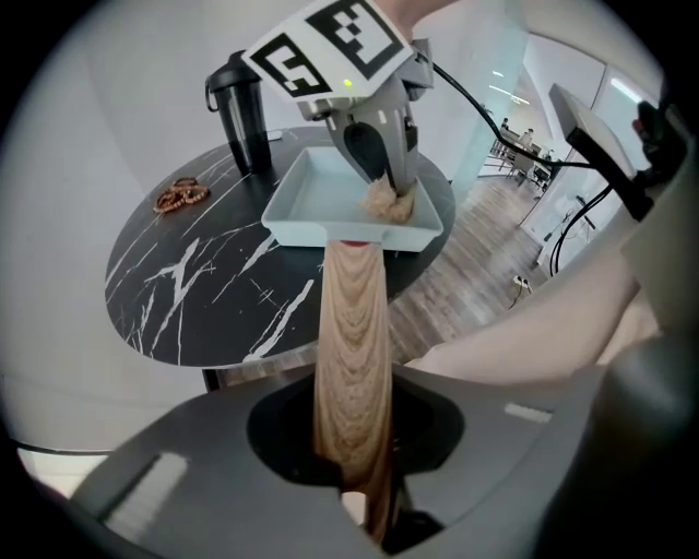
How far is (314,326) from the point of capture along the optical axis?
124 millimetres

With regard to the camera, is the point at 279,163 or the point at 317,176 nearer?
the point at 317,176

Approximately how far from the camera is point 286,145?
362mm

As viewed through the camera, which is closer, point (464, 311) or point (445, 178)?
point (445, 178)

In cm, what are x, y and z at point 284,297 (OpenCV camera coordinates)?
(-5.5, 1.7, 13.6)

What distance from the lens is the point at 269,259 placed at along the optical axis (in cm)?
15.6

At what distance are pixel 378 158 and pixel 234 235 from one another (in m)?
0.204

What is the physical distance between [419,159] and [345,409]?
47.4 centimetres

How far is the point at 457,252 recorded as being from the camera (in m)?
1.131

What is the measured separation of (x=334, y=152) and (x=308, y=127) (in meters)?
0.498

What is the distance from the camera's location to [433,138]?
39.02 inches

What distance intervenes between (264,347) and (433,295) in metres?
1.014

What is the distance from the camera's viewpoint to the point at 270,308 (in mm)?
130

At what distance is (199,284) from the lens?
0.448 ft

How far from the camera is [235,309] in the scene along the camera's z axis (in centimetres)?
12.7

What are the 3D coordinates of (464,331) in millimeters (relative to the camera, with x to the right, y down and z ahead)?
(681, 314, 827)

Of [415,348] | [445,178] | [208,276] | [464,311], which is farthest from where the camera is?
[464,311]

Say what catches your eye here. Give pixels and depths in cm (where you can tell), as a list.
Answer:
- pan [295, 224]: 13.7 cm
- wooden handle [352, 328]
